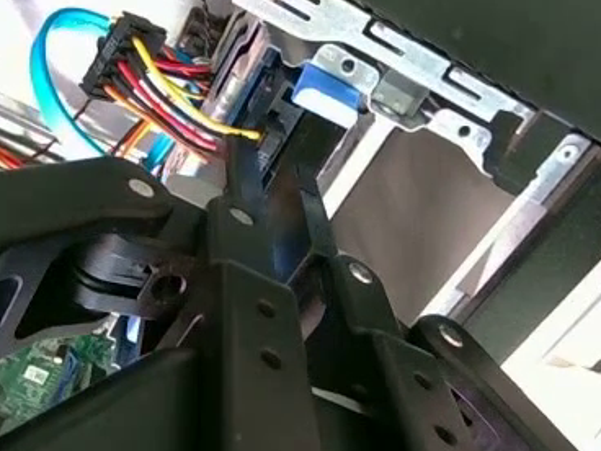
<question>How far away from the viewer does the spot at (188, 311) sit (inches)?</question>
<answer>4.0 inches</answer>
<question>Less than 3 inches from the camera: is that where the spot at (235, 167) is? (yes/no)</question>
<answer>no</answer>
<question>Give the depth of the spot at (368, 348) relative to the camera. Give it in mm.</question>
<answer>102 millimeters</answer>
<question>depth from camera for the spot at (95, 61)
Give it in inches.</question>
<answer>6.5 inches</answer>
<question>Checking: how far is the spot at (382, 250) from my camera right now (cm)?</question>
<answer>28.2 centimeters</answer>
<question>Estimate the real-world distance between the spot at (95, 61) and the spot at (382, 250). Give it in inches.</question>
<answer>6.1 inches</answer>
